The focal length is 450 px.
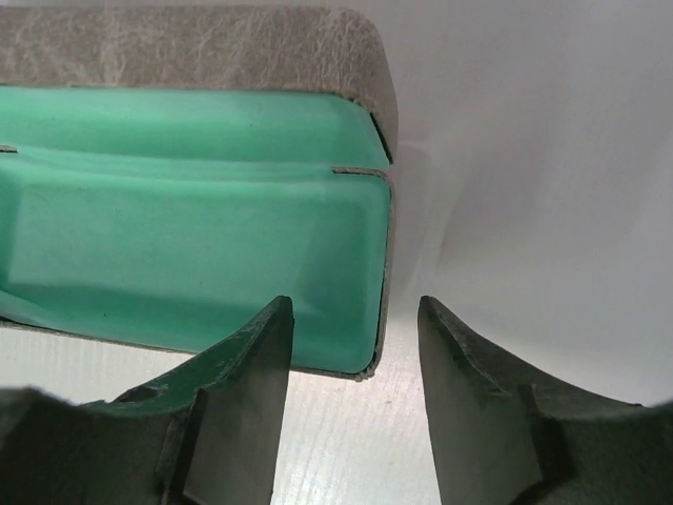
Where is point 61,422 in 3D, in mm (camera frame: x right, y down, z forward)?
(-23, 14, 39)

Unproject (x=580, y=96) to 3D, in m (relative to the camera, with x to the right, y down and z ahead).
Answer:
(0.077, -0.049, 0.138)

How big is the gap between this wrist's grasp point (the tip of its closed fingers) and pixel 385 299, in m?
0.011

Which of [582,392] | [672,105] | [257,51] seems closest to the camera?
[582,392]

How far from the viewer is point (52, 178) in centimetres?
16.4

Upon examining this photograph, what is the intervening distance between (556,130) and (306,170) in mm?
82

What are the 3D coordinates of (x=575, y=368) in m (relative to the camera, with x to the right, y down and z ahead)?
(0.085, 0.041, 0.156)

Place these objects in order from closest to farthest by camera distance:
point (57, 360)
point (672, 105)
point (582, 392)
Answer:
point (582, 392) → point (672, 105) → point (57, 360)

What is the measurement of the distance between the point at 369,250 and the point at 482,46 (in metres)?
0.075

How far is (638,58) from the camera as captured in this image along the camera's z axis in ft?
0.434

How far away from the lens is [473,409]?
7.7 cm

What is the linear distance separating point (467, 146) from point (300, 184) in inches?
2.25

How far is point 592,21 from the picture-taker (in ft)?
0.437

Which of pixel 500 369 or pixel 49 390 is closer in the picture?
pixel 500 369

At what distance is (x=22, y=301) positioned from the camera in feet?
0.545

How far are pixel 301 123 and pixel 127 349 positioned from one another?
0.135 m

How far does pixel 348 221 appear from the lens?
150mm

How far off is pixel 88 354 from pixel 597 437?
20.9 cm

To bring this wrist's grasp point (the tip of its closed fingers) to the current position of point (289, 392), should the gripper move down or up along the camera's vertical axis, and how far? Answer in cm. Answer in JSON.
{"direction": "down", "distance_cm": 3.9}

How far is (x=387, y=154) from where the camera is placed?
13.1cm

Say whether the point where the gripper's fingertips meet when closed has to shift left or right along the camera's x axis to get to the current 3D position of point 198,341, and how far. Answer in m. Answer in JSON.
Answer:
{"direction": "left", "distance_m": 0.054}

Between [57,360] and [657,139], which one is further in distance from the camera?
[57,360]

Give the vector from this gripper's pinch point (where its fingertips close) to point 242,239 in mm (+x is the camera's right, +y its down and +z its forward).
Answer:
(-38, -22, 7)

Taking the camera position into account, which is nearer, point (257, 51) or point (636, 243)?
point (257, 51)

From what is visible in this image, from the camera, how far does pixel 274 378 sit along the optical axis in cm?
11.4

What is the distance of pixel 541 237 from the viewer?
0.490 ft

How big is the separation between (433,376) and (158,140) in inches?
4.07
